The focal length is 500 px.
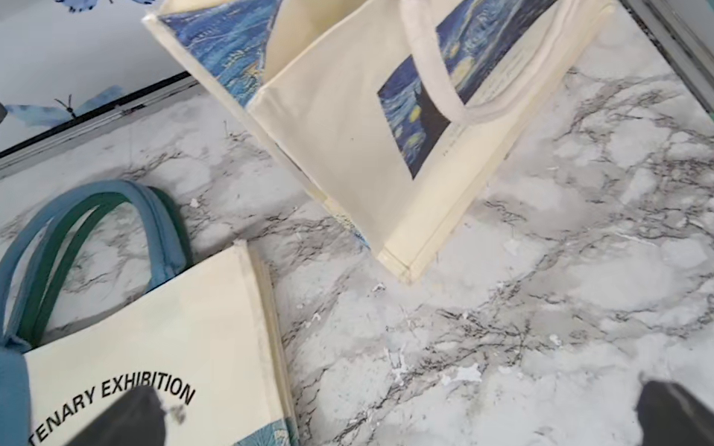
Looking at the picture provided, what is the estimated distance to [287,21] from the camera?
27.1 cm

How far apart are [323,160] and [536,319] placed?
0.813 feet

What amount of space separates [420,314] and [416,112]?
0.20 m

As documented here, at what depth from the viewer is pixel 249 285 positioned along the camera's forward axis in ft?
1.56

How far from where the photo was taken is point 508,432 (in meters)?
0.41

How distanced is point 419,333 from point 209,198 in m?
0.27

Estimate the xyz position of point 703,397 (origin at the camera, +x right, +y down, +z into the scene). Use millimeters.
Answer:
(256, 117, 376)

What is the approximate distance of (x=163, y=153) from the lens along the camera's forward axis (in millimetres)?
608

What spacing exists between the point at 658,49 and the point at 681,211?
17.6cm

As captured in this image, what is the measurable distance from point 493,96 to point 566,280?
0.16 metres

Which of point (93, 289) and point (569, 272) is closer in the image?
point (569, 272)

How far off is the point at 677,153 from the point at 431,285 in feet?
0.83

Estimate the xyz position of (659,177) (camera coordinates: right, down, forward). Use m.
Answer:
(0.273, -0.039, 0.433)

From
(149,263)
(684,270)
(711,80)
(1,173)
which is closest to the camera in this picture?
(684,270)

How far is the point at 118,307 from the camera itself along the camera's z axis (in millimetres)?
549

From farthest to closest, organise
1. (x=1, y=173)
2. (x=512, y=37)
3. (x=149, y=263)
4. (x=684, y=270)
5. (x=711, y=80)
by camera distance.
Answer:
(x=1, y=173) → (x=149, y=263) → (x=711, y=80) → (x=684, y=270) → (x=512, y=37)

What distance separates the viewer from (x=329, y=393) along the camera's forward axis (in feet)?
1.50

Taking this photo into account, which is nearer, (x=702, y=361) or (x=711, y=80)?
(x=702, y=361)

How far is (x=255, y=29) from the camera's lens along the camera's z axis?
24.1 cm

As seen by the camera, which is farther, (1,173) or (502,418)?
(1,173)

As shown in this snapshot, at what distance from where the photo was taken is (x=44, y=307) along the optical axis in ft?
1.85

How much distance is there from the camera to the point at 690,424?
83mm

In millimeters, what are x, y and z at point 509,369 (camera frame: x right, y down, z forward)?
(125, 107, 421)
